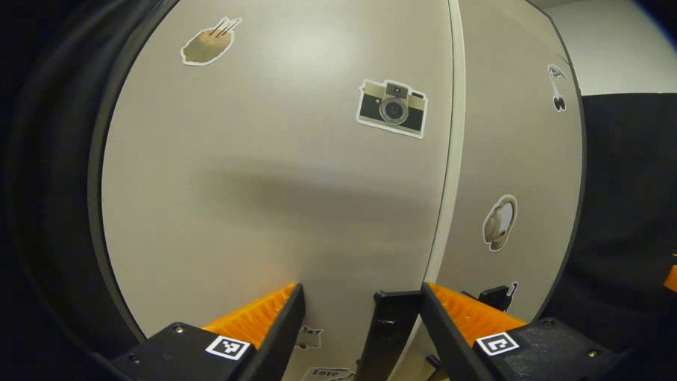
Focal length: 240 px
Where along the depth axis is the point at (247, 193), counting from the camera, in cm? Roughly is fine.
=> The depth is 12 centimetres.
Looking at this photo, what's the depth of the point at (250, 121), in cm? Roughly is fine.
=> About 12 centimetres.
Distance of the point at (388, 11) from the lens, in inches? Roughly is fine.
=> Estimated at 5 inches.
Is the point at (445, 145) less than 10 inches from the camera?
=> yes
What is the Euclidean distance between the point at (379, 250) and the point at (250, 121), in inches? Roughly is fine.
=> Around 5 inches, point to point.
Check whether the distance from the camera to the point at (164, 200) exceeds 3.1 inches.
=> yes
